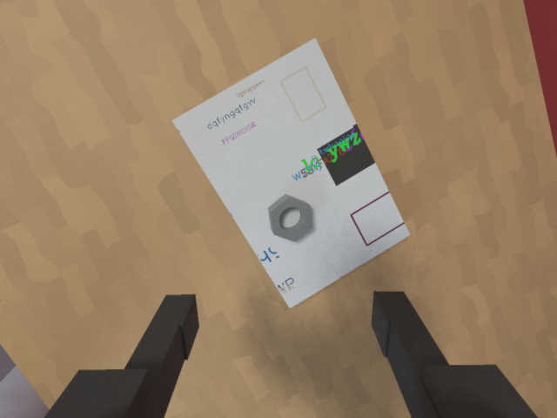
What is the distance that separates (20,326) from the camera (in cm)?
28.5

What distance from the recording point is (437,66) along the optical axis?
0.982 feet

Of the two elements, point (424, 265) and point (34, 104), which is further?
point (424, 265)

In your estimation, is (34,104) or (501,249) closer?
(34,104)

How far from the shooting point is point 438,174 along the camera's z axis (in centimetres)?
31.9

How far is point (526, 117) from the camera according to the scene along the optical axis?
32.3cm

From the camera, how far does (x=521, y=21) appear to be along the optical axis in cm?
30.4

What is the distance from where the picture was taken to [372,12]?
28.2 cm

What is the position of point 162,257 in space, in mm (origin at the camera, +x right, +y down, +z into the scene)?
(-102, 42, 293)

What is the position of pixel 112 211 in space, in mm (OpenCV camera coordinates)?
(-139, 2, 279)

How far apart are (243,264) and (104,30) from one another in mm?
217

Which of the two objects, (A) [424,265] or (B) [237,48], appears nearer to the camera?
(B) [237,48]

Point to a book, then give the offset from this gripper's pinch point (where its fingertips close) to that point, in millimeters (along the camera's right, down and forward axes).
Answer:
[300,159], offset (15, -89, 109)

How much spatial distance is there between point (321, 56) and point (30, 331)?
0.334 m

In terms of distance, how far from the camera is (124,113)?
0.266 m

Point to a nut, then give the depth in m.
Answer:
[296,228], 0.271 m

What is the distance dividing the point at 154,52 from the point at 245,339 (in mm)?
262

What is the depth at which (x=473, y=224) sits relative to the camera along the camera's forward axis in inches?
13.23

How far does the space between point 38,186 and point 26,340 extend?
0.136 metres
